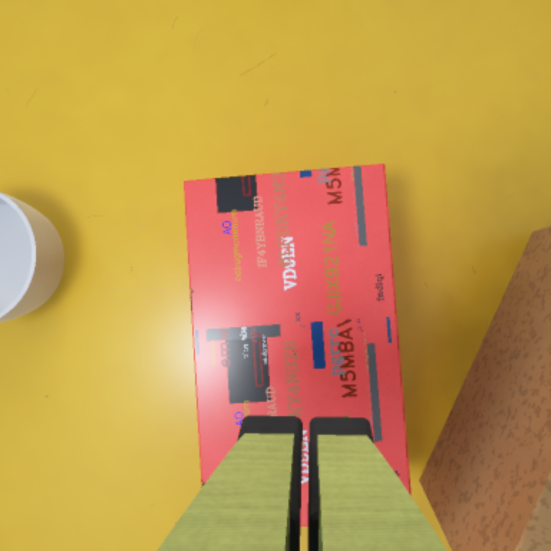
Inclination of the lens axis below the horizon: 82°
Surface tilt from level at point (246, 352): 0°
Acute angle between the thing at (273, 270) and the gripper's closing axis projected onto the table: 85°
